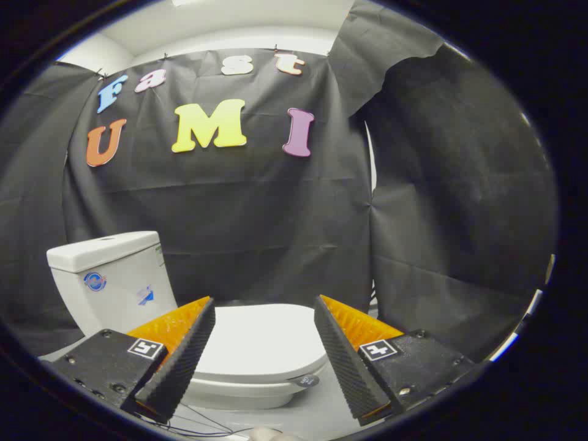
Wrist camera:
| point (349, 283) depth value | 103.3 cm. |
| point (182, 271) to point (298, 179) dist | 88.9 cm. |
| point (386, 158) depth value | 80.0 cm. |
